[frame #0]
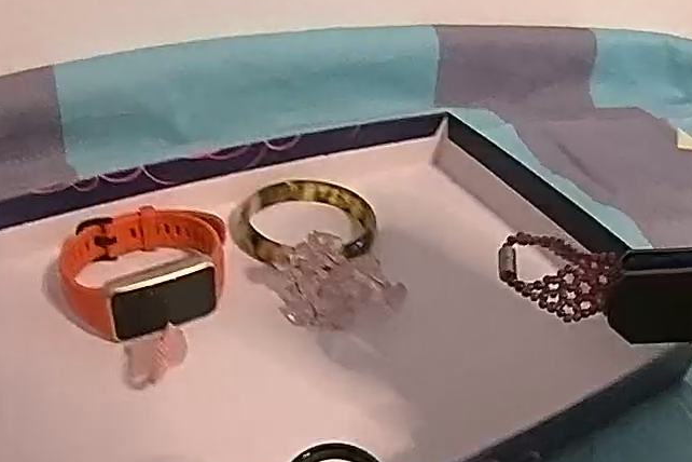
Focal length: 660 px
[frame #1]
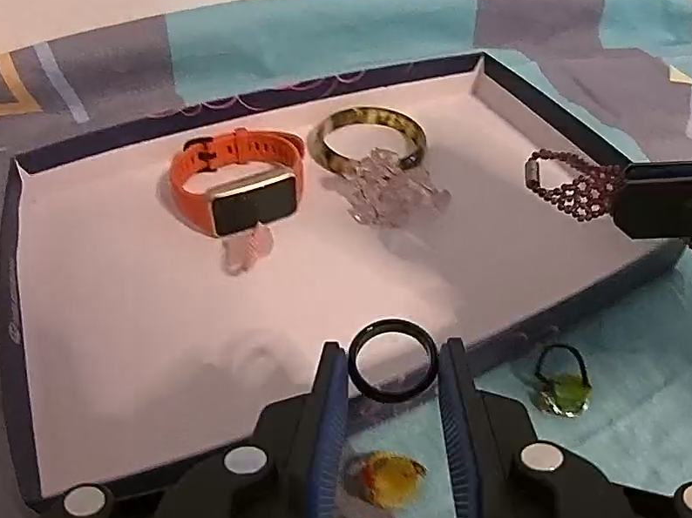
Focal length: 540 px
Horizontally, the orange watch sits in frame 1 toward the left.
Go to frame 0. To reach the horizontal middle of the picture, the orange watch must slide right.
